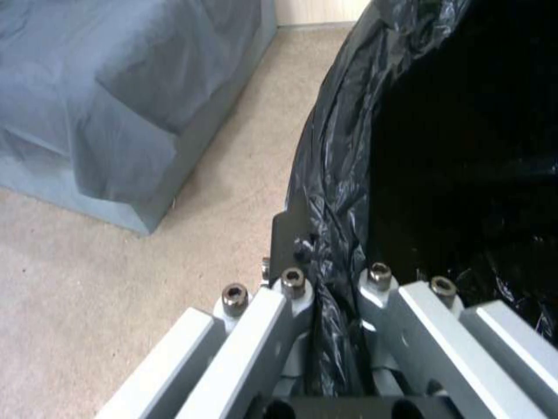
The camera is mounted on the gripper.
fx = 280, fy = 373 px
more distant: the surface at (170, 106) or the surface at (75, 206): surface at (75, 206)
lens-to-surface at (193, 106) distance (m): 0.627
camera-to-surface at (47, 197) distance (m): 0.785
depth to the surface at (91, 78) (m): 0.442
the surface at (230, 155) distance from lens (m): 0.741
